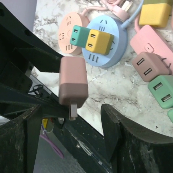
Query: I'd like to know the width of the plug at pixel x=72, y=81. Measure in m.
Result: 0.027m
Query: Looking at this photo, what's the depth of the peach round socket at pixel x=66, y=33? Measure in m.
Result: 0.423m
Query: what length is the plug at pixel x=72, y=81
Measure in m.
Result: 0.063m
